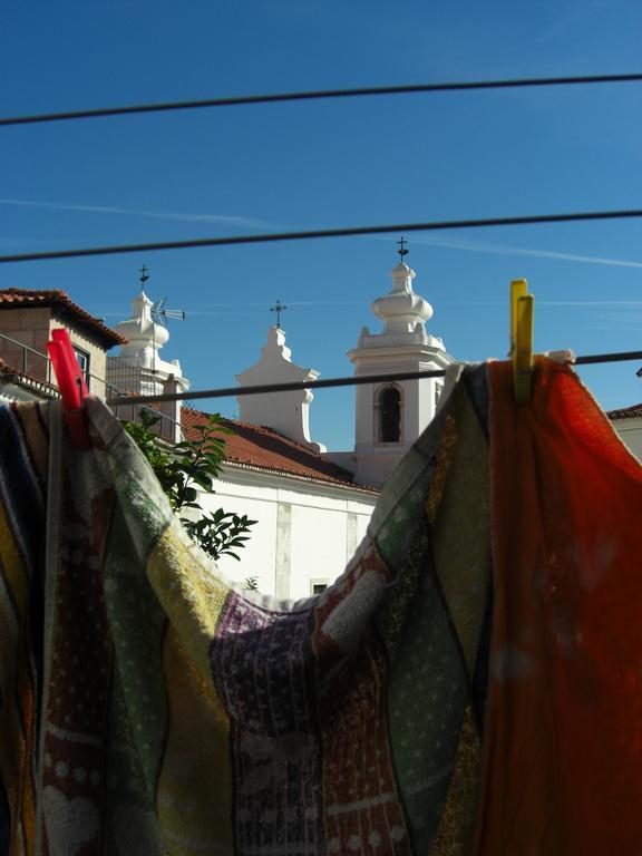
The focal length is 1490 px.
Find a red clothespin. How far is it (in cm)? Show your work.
Position in the image: (69, 386)
Endpoints: (57, 329), (84, 448)
Size in pixels = √((84 - 57)² + (448 - 329)²) = 122 px
Real size ≈ 7.2 cm
Depth = focal length × real size / size in pixels = 1490 × 7.2 / 122 = 87.9 cm
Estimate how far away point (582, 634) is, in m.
0.87
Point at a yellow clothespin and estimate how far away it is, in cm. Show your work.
Position in the image: (522, 339)
Endpoints: (521, 280), (522, 404)
Size in pixels = √((522 - 521)² + (404 - 280)²) = 124 px
Real size ≈ 7.3 cm
Depth = focal length × real size / size in pixels = 1490 × 7.3 / 124 = 87.7 cm
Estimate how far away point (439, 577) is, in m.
0.87
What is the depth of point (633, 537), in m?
0.87
